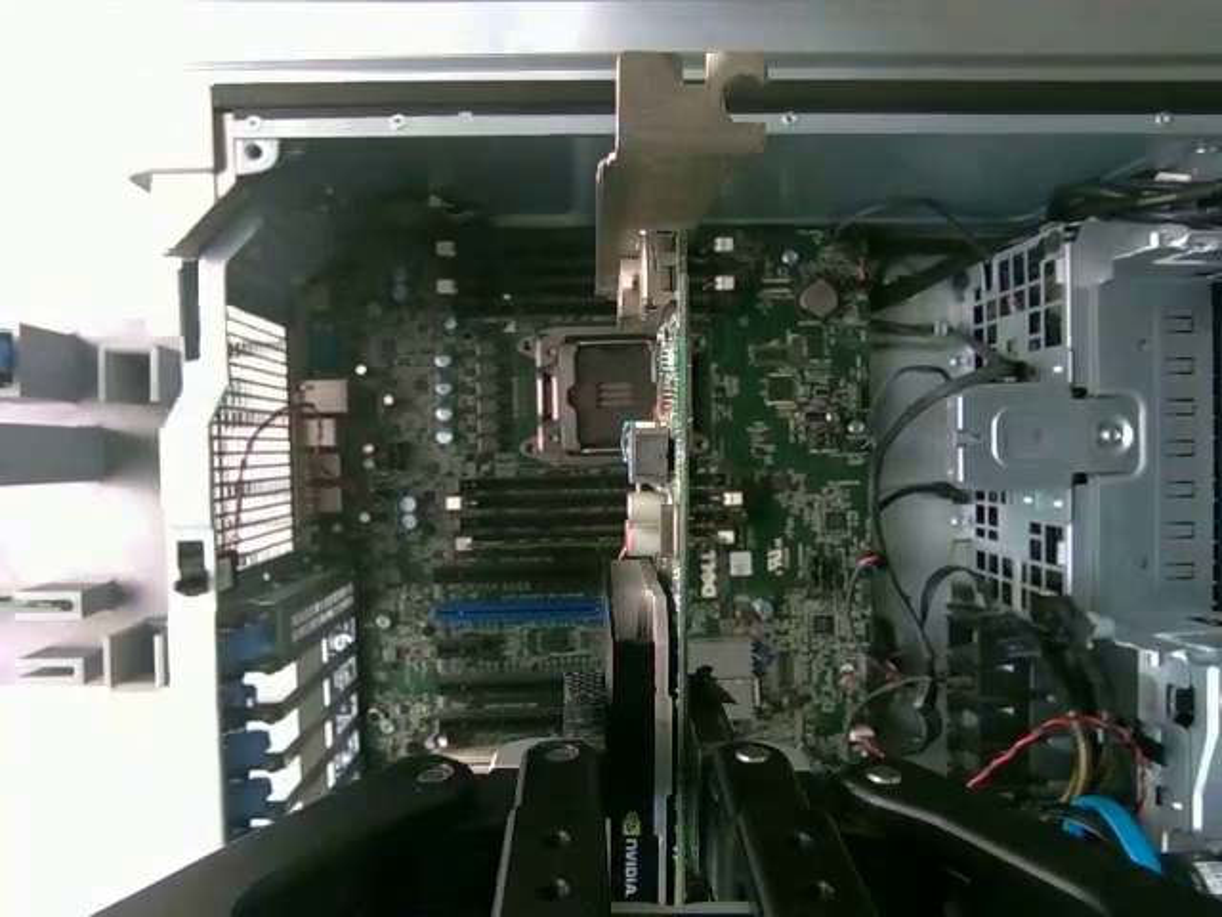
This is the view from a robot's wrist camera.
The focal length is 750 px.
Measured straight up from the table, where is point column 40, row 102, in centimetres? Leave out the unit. 0.0
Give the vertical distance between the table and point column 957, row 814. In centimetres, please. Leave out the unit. 33.6
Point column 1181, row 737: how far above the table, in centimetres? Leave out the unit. 9.2
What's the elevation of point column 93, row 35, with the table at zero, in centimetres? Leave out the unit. 0.0
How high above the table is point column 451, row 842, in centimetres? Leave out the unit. 33.2
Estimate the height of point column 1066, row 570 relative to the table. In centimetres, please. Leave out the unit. 7.8
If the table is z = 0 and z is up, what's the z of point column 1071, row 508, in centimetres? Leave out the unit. 8.3
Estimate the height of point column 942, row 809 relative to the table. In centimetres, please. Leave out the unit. 33.5
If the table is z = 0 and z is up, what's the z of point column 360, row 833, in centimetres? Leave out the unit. 34.1
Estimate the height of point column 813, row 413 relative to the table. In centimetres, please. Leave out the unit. 1.8
